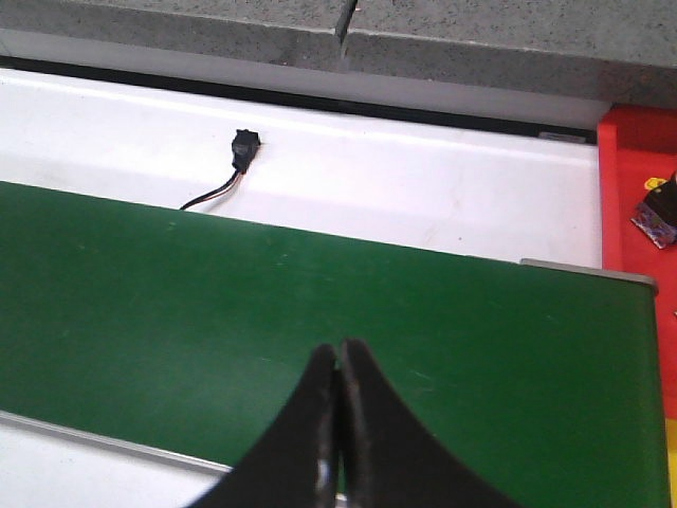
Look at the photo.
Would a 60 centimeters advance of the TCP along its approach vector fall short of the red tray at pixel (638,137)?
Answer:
No.
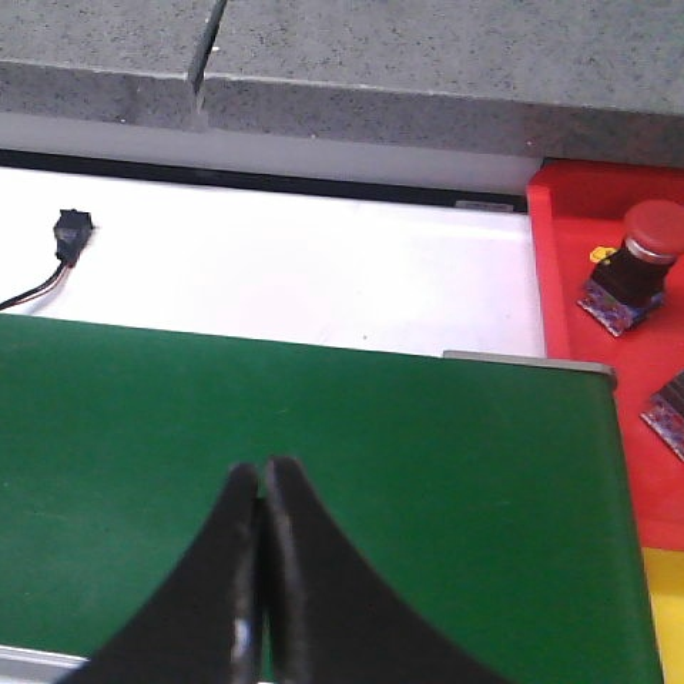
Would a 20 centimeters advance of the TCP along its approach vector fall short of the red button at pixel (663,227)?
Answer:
Yes.
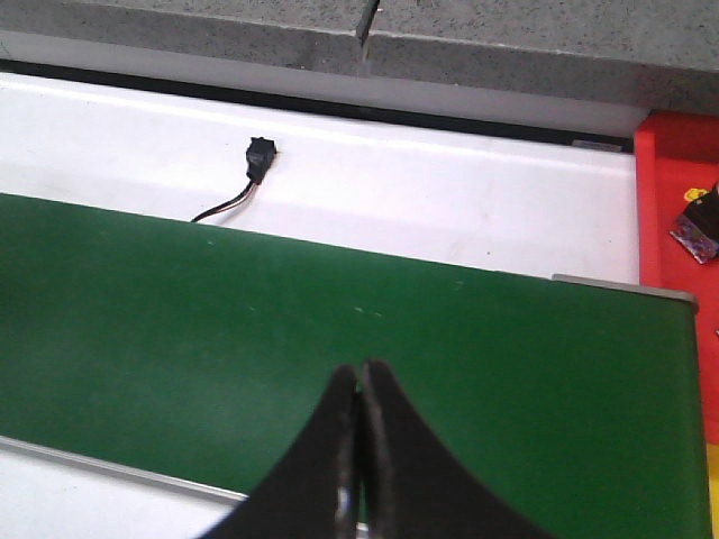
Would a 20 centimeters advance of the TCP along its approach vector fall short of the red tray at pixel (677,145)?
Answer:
Yes.
